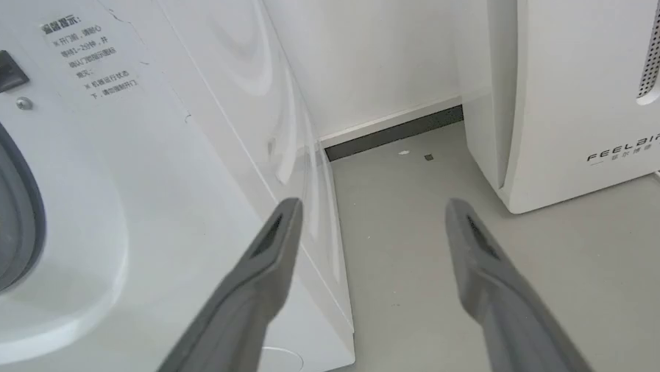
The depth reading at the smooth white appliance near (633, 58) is 39.3 centimeters.
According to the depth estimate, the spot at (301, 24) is 70.4 centimeters from the camera.
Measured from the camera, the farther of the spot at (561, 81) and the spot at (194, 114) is the spot at (561, 81).
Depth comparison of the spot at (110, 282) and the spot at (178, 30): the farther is the spot at (110, 282).
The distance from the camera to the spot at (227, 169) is 27.4 centimeters.
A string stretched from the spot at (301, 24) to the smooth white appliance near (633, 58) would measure 54.4 centimeters.
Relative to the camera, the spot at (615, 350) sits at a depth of 39.5 centimeters.
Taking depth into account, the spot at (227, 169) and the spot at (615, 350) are 48.4 centimeters apart.
